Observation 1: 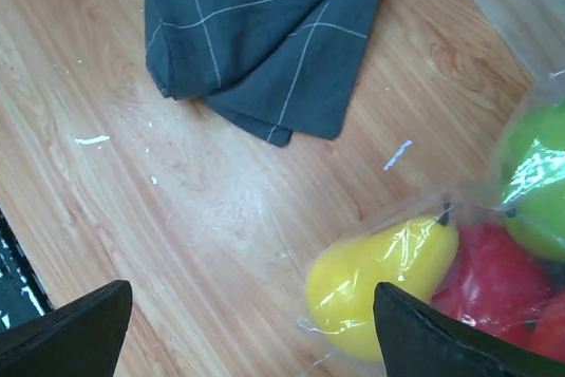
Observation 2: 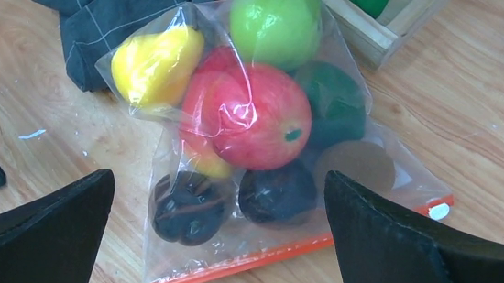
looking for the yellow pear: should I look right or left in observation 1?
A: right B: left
A: right

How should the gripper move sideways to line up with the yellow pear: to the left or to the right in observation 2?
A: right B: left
B: left

